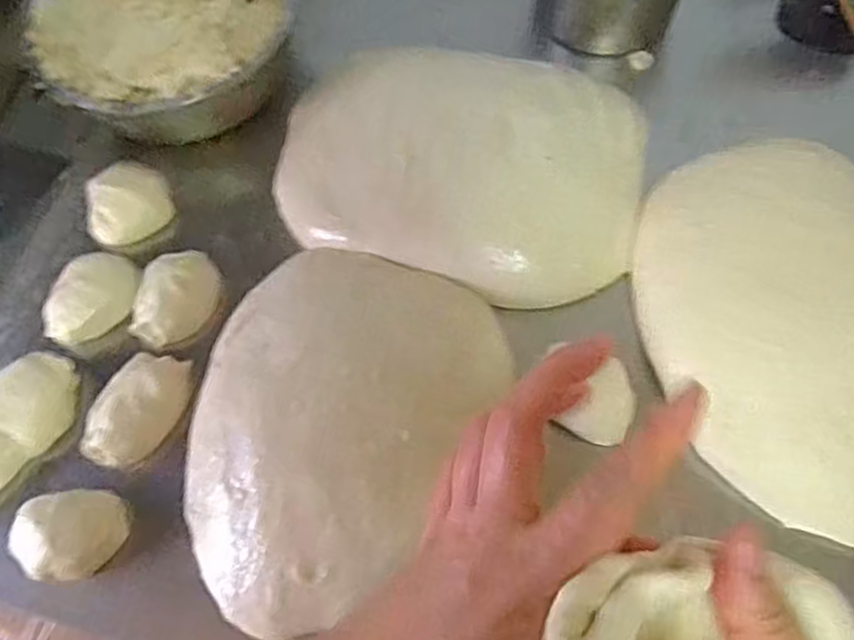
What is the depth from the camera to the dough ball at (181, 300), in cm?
60.8
